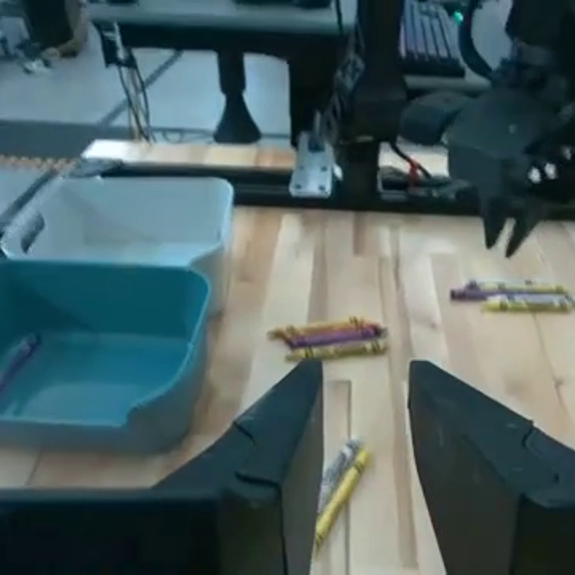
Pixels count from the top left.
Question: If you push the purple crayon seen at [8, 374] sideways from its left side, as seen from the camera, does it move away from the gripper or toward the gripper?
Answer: toward the gripper

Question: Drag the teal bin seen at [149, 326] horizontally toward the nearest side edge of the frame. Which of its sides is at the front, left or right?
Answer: left

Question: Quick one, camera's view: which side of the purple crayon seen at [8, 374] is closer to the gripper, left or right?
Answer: right

